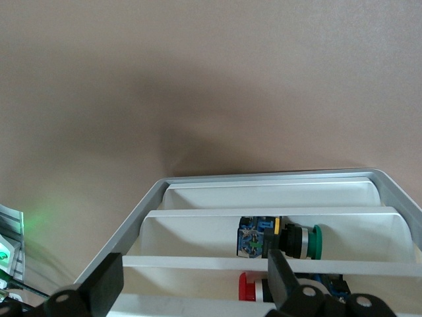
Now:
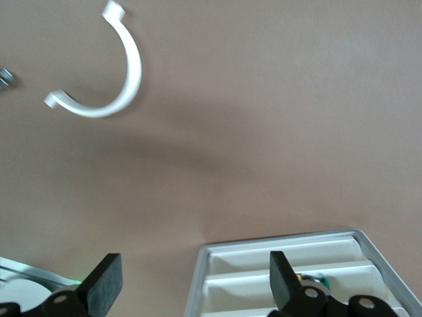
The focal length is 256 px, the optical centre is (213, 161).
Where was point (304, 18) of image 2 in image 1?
out of view
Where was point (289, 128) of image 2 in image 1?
out of view
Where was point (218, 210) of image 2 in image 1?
[182, 129]
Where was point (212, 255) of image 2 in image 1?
[169, 189]
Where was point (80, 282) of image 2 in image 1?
[25, 215]
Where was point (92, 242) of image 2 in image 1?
[33, 166]
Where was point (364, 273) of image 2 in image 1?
[382, 223]
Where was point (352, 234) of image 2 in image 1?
[368, 176]
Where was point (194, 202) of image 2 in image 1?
[150, 116]
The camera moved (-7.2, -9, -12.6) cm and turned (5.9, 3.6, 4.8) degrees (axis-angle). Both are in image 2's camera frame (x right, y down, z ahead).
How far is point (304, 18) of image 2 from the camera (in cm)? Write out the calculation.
Match in image 1: out of view, so can't triangulate
Estimated depth ≈ 34.6 cm
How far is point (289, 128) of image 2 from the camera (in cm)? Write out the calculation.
Match in image 1: out of view, so can't triangulate
Estimated depth ≈ 39.6 cm
